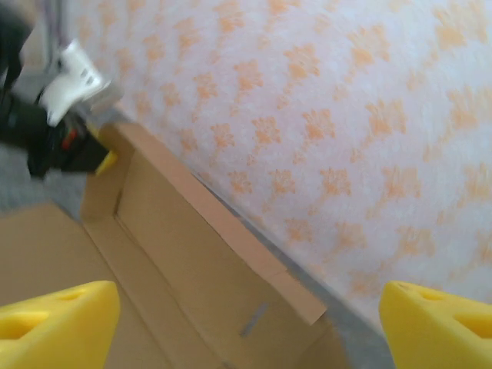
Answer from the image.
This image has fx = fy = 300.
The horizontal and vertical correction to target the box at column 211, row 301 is 5 centimetres left and 22 centimetres down.
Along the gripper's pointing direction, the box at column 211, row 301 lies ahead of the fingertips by 20 centimetres.
